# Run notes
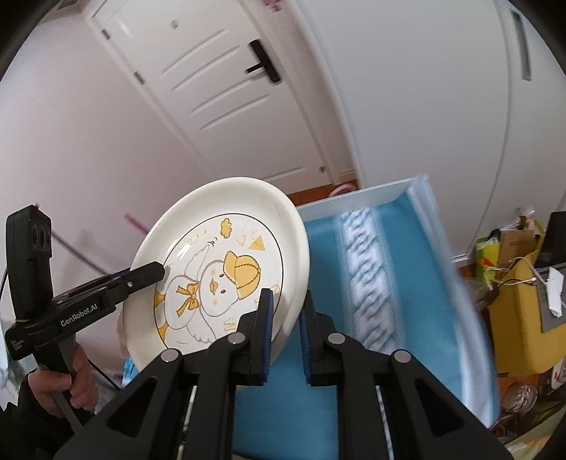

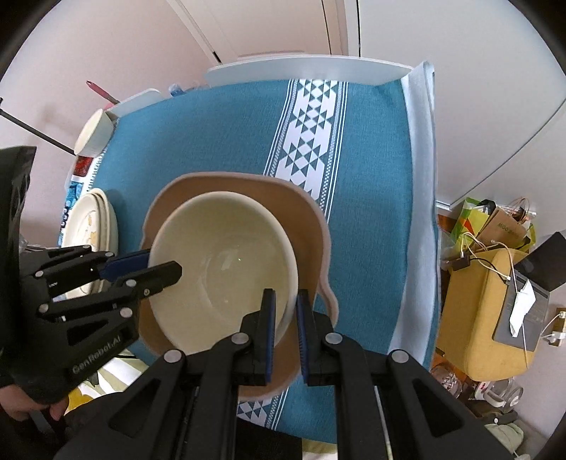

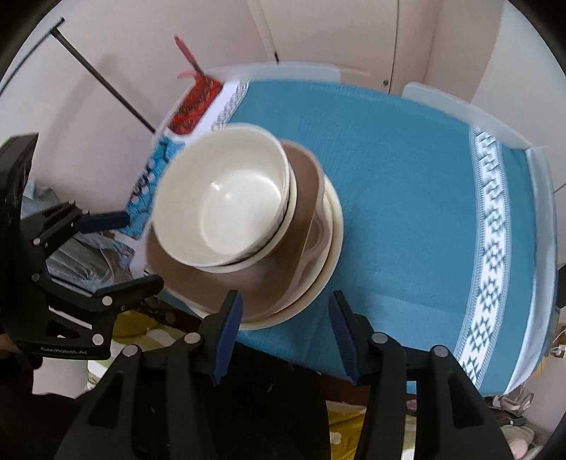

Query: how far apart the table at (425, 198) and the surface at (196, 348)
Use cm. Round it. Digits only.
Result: 24
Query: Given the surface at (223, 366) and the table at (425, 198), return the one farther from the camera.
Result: table at (425, 198)
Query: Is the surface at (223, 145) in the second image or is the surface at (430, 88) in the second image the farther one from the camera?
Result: surface at (223, 145) in the second image
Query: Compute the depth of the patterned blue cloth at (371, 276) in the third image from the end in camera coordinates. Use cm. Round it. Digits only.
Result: 26
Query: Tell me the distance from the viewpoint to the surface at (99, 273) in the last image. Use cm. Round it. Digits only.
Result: 35
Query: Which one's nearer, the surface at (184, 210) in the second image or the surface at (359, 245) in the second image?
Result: surface at (184, 210) in the second image
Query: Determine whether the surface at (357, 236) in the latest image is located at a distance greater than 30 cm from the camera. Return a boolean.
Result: false
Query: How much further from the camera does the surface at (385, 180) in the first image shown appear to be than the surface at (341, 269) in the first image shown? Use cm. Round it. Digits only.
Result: 20
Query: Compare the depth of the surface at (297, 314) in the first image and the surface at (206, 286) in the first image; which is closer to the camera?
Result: surface at (297, 314) in the first image
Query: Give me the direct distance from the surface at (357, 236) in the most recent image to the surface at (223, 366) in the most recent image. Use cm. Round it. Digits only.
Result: 17
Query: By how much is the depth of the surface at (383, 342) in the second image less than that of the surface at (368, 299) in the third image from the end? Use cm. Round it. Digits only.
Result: 11
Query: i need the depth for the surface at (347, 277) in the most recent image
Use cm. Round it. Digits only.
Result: 20
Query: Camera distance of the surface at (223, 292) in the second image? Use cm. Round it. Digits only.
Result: 14
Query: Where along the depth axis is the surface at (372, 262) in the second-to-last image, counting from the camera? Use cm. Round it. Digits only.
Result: 15
